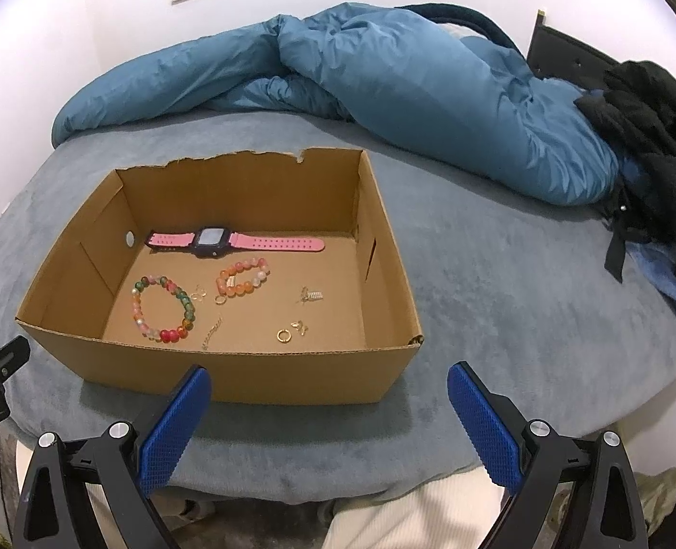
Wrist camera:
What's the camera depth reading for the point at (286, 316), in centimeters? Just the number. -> 27.2
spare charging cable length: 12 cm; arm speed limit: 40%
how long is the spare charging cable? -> 12 cm
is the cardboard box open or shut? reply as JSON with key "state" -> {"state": "open"}
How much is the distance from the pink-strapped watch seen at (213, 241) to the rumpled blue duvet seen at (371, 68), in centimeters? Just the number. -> 32.6
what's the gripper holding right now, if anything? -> nothing, jaws are empty
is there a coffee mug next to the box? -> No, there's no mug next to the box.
